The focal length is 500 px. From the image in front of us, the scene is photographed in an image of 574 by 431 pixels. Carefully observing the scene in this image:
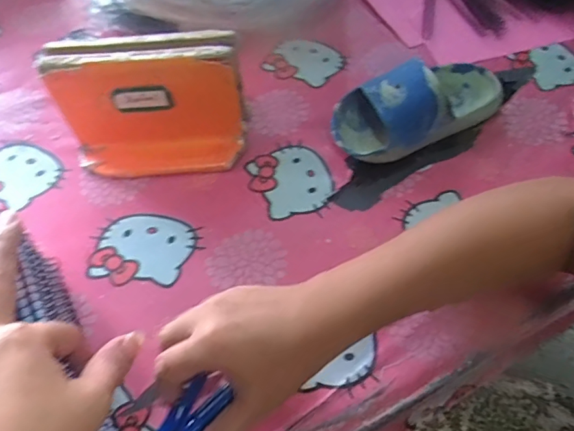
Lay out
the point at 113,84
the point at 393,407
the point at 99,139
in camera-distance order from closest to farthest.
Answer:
1. the point at 393,407
2. the point at 113,84
3. the point at 99,139

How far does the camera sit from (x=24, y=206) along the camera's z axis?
45.5cm

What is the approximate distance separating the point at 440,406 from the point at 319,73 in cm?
35.1

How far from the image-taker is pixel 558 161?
1.534 ft

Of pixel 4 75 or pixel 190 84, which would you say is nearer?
pixel 190 84

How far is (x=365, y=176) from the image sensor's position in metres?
0.463

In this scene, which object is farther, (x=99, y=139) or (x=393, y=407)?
(x=99, y=139)

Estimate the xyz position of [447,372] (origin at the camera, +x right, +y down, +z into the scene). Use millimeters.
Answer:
(117, 115, 363)

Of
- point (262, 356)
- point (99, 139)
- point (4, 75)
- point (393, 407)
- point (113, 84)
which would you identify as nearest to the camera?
point (262, 356)

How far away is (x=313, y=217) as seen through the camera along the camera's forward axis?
17.36 inches

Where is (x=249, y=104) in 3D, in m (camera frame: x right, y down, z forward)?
(-0.039, -0.115, 0.512)

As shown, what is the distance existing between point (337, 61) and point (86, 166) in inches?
11.34

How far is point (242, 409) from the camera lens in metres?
0.297

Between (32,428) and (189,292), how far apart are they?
19.6 cm

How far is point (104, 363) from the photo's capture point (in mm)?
267

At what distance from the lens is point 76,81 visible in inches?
15.95

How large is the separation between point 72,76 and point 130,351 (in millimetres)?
236

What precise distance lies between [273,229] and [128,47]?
0.194 meters

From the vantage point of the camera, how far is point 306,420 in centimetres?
34.9

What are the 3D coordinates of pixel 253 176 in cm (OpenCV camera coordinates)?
(-3.2, -3.7, 46.9)

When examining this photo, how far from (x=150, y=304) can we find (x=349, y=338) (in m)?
0.173

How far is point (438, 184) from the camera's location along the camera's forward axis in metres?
0.454
